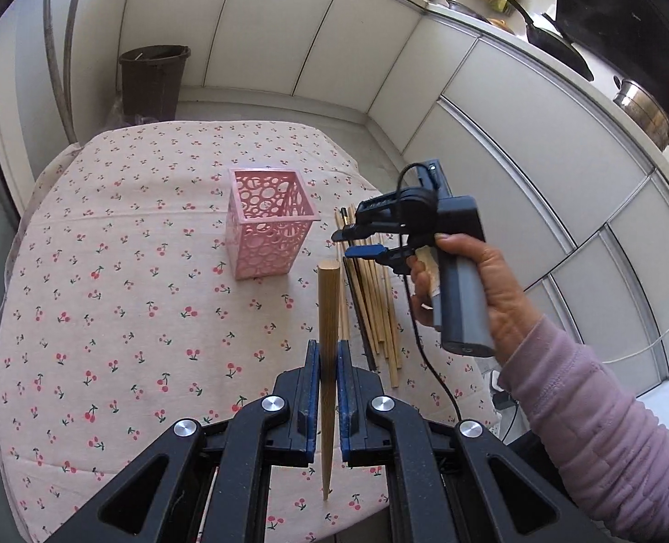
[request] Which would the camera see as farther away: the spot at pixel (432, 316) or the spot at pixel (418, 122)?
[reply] The spot at pixel (418, 122).
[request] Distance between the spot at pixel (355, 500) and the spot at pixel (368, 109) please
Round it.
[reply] 149 cm.
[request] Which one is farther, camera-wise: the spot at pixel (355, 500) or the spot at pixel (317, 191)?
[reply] The spot at pixel (317, 191).
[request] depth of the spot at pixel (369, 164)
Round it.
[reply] 112 cm.
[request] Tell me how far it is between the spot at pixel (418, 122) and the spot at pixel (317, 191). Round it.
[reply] 81 cm.
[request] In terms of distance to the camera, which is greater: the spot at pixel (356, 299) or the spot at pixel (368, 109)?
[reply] The spot at pixel (368, 109).
